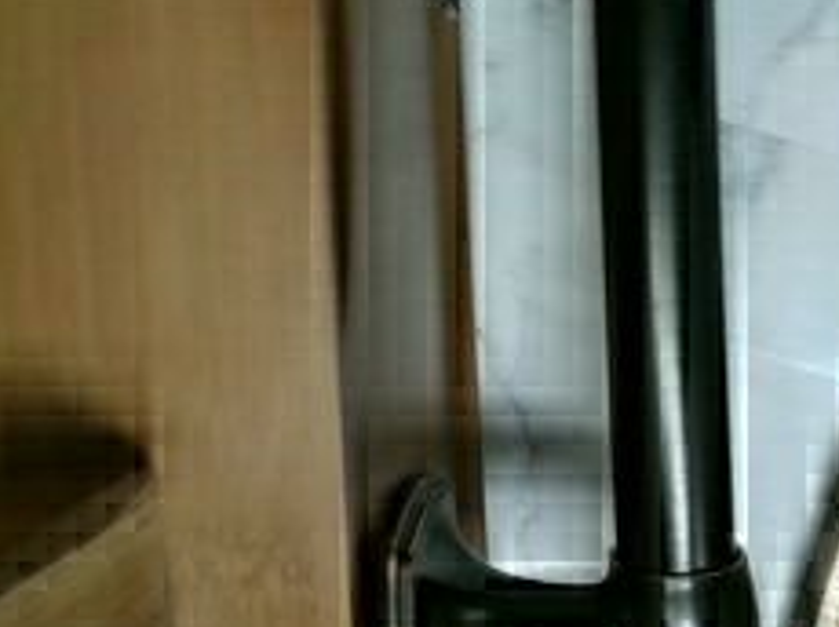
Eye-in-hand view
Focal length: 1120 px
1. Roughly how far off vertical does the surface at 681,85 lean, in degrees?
~74 deg
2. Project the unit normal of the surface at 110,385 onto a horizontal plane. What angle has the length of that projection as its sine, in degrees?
~2 deg
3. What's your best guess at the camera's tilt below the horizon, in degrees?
~76 deg
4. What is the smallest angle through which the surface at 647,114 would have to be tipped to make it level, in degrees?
~5 deg
